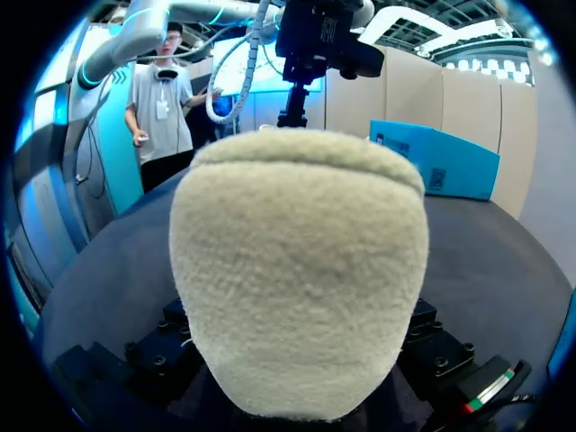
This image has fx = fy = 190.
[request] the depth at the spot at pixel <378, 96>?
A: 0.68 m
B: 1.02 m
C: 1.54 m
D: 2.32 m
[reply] C
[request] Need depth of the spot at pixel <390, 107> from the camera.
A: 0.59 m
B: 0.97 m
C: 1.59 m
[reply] C
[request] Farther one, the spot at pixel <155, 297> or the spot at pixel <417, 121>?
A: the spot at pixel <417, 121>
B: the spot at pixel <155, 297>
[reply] A
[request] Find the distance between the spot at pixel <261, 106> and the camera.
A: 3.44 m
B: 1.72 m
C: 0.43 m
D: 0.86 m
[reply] B
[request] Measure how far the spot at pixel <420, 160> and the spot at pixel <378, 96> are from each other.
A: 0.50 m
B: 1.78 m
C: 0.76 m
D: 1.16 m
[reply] B
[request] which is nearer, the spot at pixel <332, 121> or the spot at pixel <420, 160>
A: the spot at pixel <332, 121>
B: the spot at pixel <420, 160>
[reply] B
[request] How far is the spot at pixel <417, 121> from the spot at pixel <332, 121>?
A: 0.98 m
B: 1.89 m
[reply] A
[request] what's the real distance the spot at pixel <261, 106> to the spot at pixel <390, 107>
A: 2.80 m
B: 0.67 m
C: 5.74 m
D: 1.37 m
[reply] D
